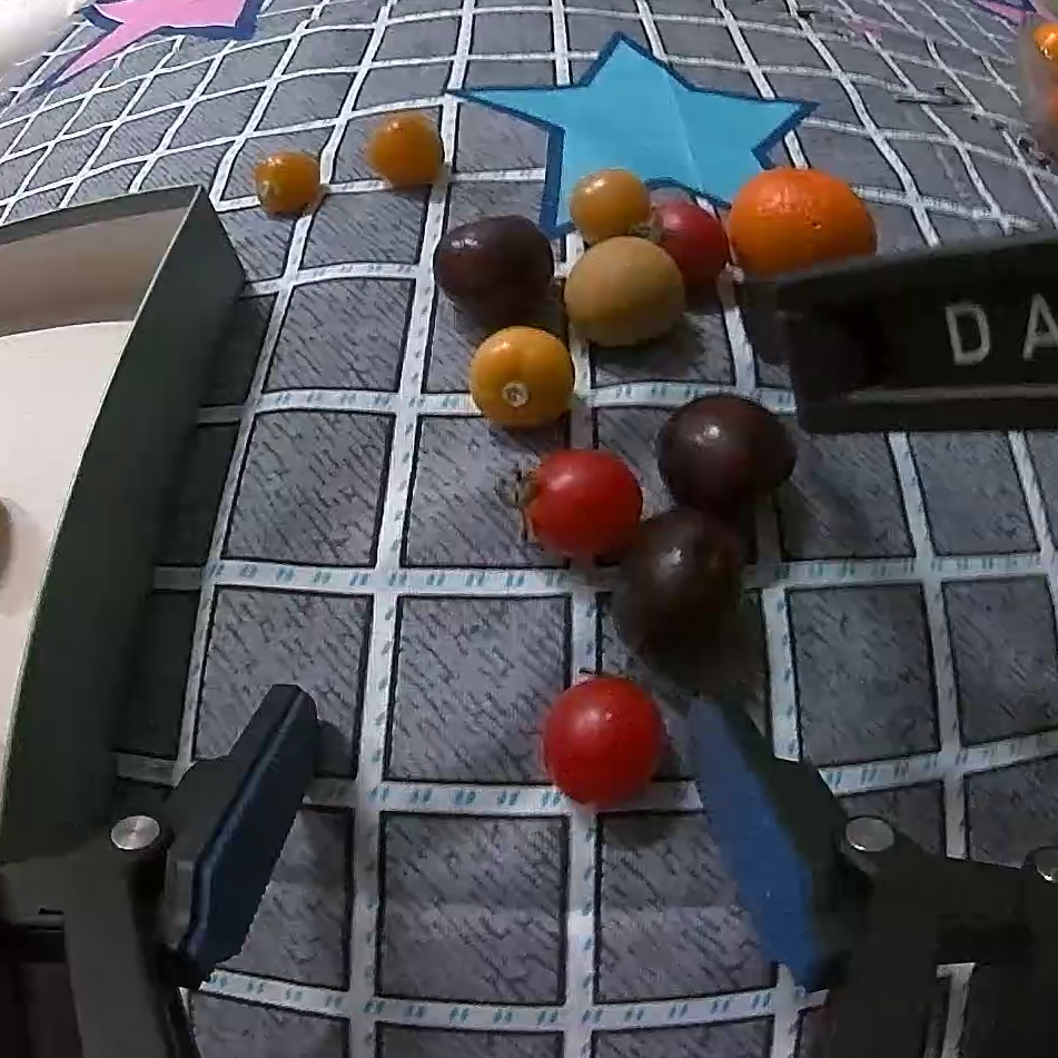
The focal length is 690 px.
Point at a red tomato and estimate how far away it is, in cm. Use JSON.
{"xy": [603, 739], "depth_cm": 10.6}
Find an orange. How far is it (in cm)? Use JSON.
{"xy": [802, 219], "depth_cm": 14.1}
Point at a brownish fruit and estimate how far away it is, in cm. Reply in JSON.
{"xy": [625, 287], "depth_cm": 14.5}
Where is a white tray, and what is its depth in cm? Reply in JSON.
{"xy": [78, 378], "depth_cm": 16.6}
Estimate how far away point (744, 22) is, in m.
0.238
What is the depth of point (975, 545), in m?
0.132
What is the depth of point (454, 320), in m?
0.167
